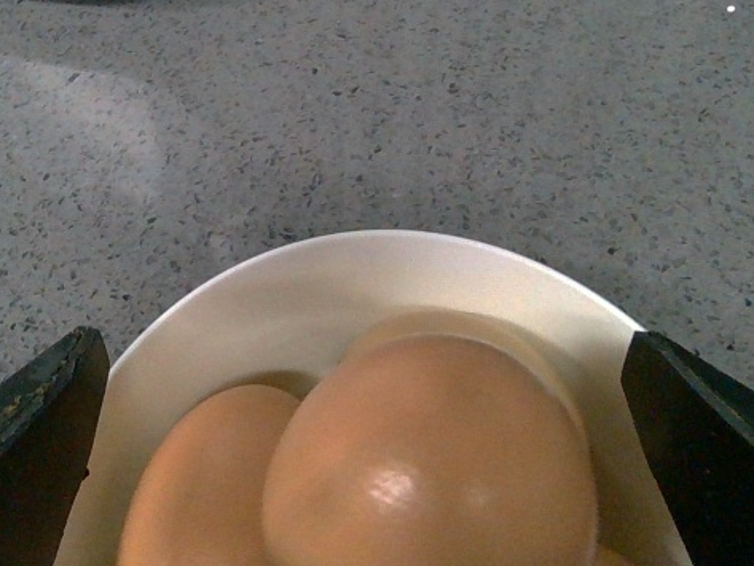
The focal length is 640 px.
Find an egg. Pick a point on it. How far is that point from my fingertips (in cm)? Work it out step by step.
Where the fingertips would meet: at (354, 348), depth: about 10.0 cm
Egg: at (428, 461), depth: about 9.2 cm
Forward = object depth - fingertip depth = 9.2 - 10.0 = -0.8 cm
Right of the fingertips: about 1.0 cm
Down from the fingertips: about 1.5 cm
Distance = sqrt(forward^2 + right^2 + down^2) = sqrt((-0.8)^2 + 1.0^2 + 1.5^2) = 2.0 cm
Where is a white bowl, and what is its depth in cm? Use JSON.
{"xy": [279, 318], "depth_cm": 13.3}
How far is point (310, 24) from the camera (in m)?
0.258
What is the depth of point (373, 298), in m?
0.134
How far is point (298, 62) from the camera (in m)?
0.243
